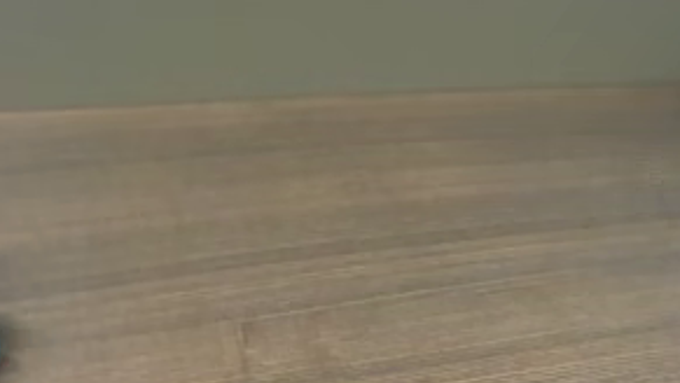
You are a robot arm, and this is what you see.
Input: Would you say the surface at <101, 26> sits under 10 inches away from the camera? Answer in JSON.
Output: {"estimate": false}
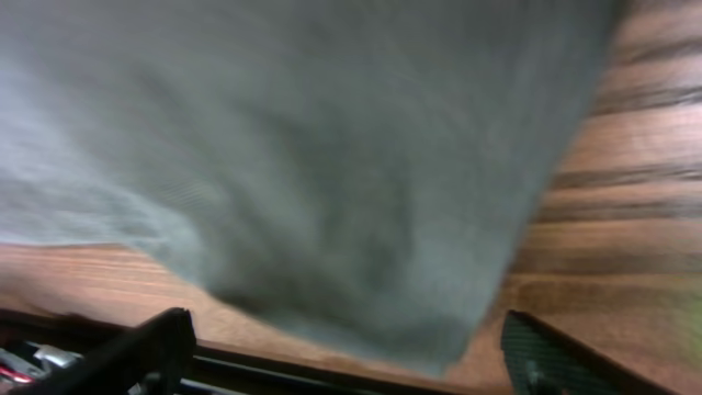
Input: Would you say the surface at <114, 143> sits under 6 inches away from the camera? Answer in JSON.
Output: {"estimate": true}
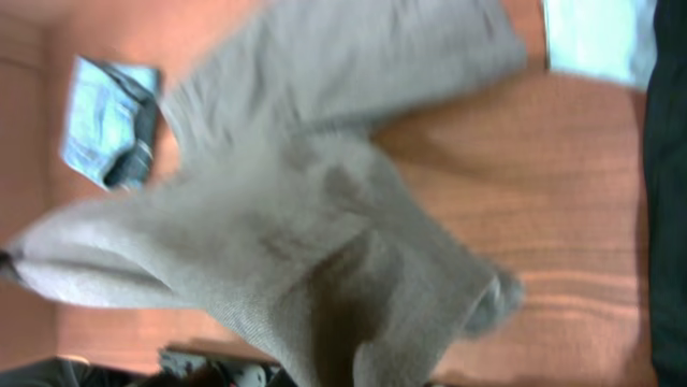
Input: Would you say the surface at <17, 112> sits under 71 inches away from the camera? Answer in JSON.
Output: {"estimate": true}
